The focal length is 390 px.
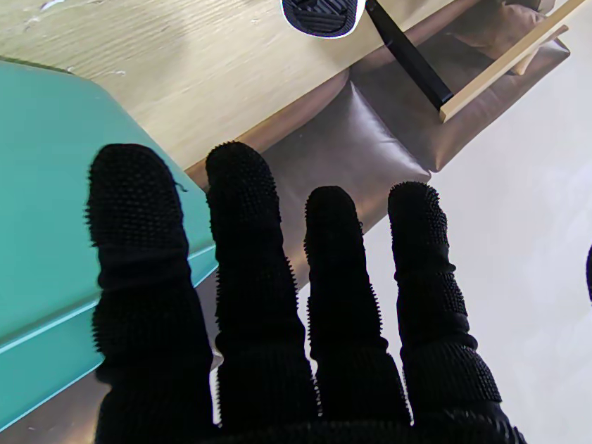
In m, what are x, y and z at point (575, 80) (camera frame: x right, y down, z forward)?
(0.501, -0.254, 0.630)

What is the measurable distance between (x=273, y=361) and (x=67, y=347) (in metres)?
0.260

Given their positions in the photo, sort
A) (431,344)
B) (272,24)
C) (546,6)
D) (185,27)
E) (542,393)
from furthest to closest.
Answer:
(546,6), (542,393), (272,24), (185,27), (431,344)

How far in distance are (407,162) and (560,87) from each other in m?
0.325

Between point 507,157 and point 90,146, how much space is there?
0.581 m

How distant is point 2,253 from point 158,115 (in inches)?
10.23

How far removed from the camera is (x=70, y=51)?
0.799 feet

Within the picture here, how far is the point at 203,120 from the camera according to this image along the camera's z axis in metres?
0.452

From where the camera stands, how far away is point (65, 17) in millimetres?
221

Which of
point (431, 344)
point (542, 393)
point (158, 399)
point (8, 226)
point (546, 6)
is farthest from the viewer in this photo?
point (546, 6)

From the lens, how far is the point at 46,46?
23.0 centimetres

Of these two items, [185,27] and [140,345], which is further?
[185,27]

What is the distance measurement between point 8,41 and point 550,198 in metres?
0.661

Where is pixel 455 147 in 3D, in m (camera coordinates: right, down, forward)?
(0.254, -0.119, 0.587)

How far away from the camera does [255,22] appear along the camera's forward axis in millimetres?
345

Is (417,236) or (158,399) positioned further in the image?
(417,236)

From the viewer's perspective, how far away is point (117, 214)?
85 millimetres

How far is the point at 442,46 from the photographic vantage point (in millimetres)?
631

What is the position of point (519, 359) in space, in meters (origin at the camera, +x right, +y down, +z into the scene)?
(0.313, 0.193, 0.512)

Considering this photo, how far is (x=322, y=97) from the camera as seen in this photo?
23.56 inches

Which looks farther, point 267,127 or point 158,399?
point 267,127

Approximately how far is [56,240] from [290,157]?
17.46 inches

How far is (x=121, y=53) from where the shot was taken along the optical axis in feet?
0.898
